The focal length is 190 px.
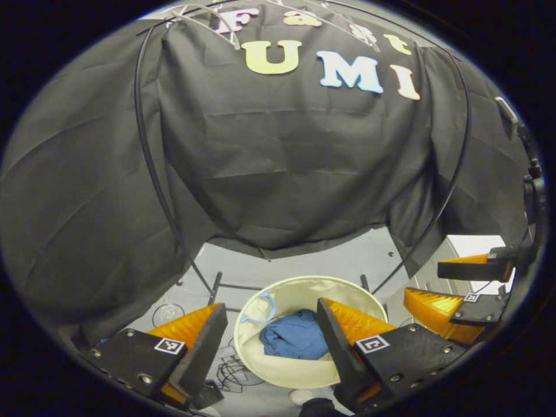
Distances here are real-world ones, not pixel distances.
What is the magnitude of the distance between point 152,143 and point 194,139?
240 mm

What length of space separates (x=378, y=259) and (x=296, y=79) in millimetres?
1306

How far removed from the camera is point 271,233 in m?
1.139

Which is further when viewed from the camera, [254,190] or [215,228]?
[215,228]

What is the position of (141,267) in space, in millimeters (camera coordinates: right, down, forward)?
(-718, 356, 731)

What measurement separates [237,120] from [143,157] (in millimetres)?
519

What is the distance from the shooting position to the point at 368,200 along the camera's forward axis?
42.05 inches

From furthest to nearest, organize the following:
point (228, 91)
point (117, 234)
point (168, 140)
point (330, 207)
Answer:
point (330, 207)
point (168, 140)
point (228, 91)
point (117, 234)

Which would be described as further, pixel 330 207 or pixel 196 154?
pixel 330 207

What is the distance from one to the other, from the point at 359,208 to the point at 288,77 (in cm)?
95.4

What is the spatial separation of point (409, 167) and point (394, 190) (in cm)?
20.3

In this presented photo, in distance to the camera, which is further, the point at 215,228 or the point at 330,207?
the point at 215,228

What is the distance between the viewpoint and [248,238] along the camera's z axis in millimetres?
1161

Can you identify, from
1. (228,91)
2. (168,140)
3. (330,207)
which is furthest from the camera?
(330,207)

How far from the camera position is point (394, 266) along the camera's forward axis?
3.367ft

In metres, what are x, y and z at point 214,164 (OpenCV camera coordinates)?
(-0.335, -0.269, 0.919)

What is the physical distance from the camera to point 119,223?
0.621 m

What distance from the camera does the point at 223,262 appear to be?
3.632ft

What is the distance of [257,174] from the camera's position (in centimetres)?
94.8

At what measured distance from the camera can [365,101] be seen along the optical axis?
0.731 m

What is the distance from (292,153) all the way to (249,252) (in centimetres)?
73.8

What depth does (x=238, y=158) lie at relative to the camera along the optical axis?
901 mm

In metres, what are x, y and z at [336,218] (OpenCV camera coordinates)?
(0.370, 0.068, 1.132)
